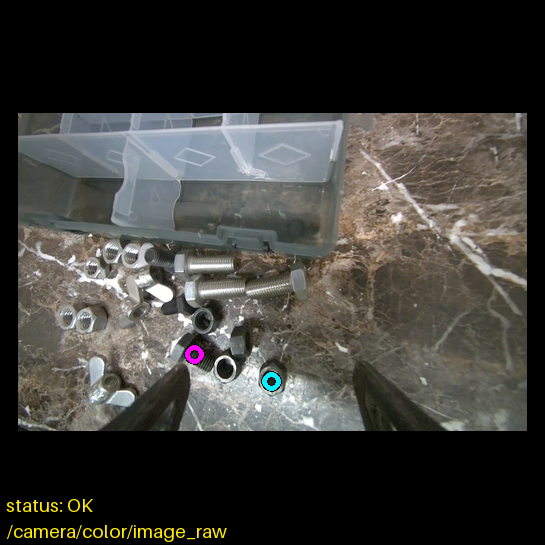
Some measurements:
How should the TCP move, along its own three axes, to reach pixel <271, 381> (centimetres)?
right: 0.1 centimetres, down: 4.9 centimetres, forward: 2.7 centimetres
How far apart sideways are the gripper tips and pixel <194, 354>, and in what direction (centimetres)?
left: 6.3 centimetres
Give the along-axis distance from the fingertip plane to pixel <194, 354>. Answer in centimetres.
about 4.1 centimetres
